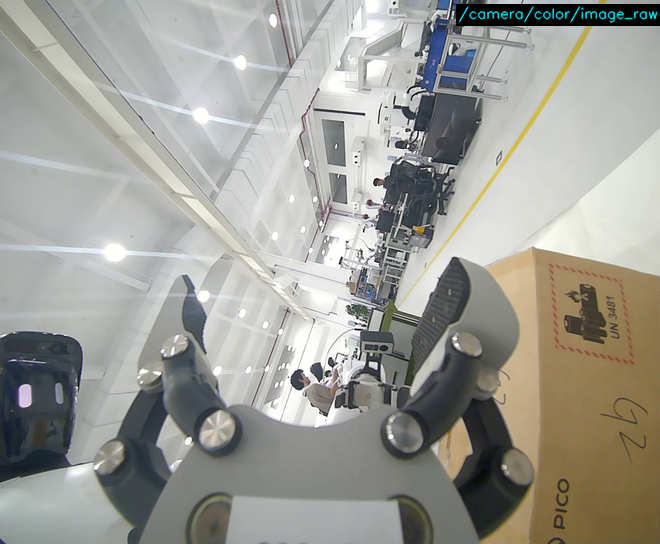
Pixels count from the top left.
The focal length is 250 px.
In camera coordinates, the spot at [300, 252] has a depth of 714.2 cm.
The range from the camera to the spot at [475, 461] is 6.7 cm.
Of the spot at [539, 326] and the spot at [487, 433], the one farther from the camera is the spot at [539, 326].
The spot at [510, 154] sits 227.7 cm from the camera.
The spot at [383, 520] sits 4.2 cm from the camera.
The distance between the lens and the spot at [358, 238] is 664.2 cm.
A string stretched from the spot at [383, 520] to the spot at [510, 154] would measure 312.5 cm.
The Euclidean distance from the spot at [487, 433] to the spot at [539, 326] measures 21.1 cm.
